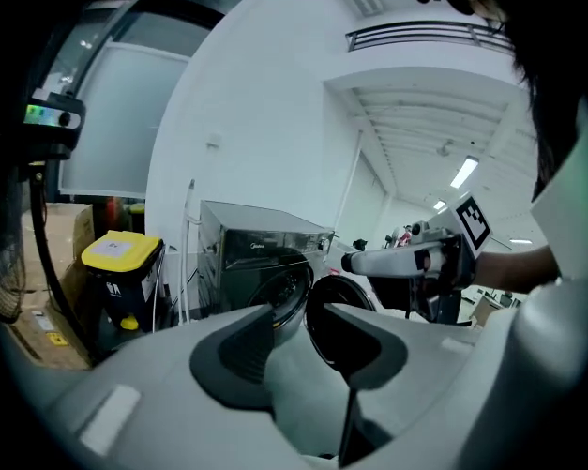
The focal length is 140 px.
1. Give me the depth of point (414, 290).
Point (414, 290) sits about 146 mm away.
2. How far from the camera would you say point (414, 299) is?
I'd estimate 147 mm.
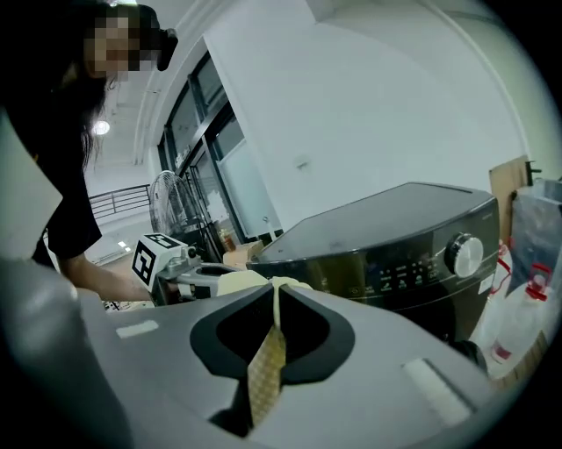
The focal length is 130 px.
3. Give me the depth of point (255, 252).
Point (255, 252) sits about 1396 mm away.
4. How far from the camera would you say point (181, 156) is?
I'd estimate 2175 mm.
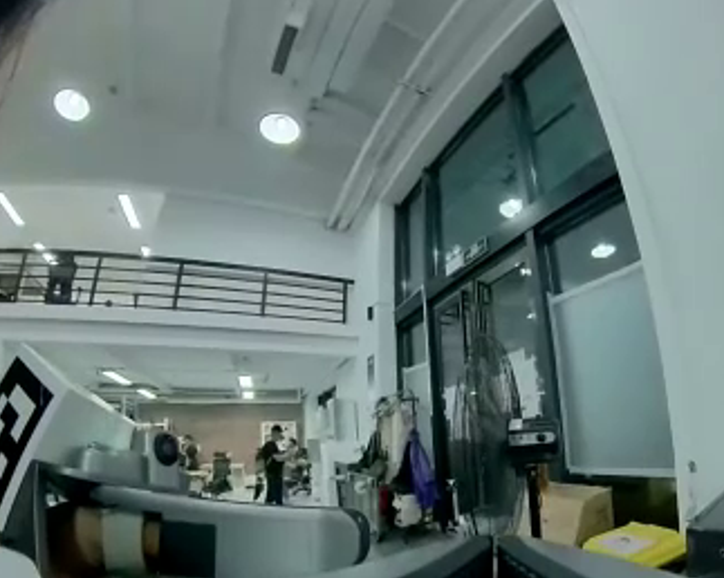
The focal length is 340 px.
5. Give me the depth of point (411, 278).
Point (411, 278) sits about 4522 mm away.
6. How far from the camera would you say point (444, 321) is?
I'd estimate 3477 mm.
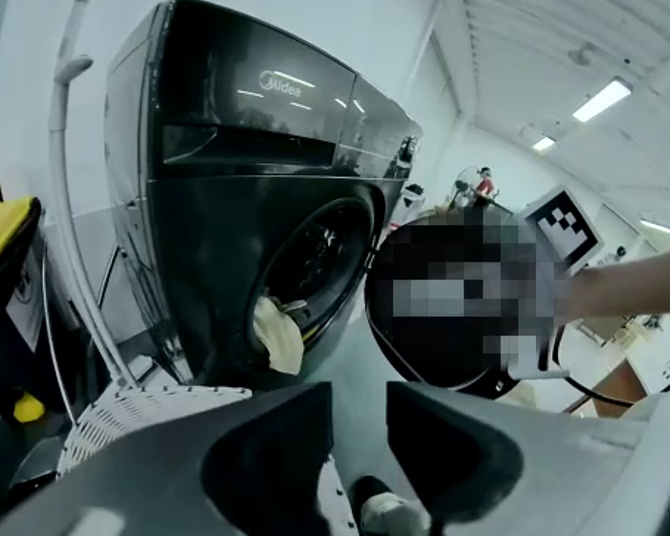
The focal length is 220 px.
7. Give me the depth of point (520, 96).
Point (520, 96) sits about 2311 mm away.
8. How far from the camera would you say point (346, 133) is?
I'd estimate 262 mm.
